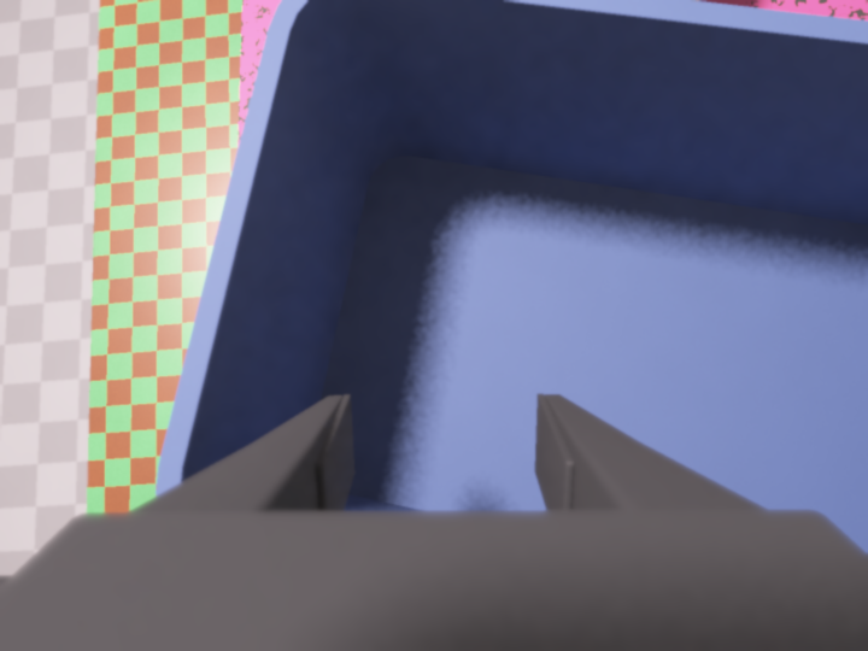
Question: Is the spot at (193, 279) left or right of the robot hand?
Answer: Easy: left.

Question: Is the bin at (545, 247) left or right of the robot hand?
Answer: Easy: right.

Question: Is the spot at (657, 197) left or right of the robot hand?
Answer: Easy: right.

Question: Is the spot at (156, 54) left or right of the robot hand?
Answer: Easy: left.

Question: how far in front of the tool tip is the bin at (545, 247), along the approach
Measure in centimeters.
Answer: 8.5 cm along the approach axis.

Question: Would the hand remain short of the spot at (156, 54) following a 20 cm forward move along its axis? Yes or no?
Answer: no

